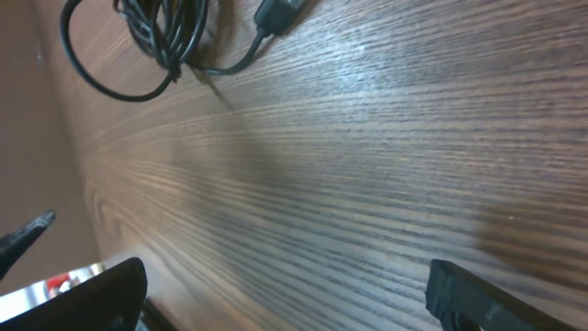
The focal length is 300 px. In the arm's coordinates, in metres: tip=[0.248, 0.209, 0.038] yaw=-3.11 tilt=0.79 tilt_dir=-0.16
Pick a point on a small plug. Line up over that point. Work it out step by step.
Small plug: pixel (270, 21)
Spot straight below the gripper: (374, 220)
Error right in the image ≈ -0.060 m
Error up in the image ≈ 0.086 m
Image right, in the arm's axes = (cos(yaw), sin(yaw)) = (cos(-3.11), sin(-3.11)) = (-1.000, -0.032)
Image up, in the arm's axes = (-sin(yaw), cos(yaw)) = (0.032, -1.000)
Move = error right × image right + error up × image up = -0.060 × (-1.000, -0.032) + 0.086 × (0.032, -1.000) = (0.063, -0.084) m
Target = tip + move = (0.248, 0.209) + (0.063, -0.084) = (0.311, 0.125) m
Length of the move = √(0.063² + (-0.084)²) = 0.105 m
Lined up to begin with (within 0.02 m)? 0.105 ≥ 0.02, so no
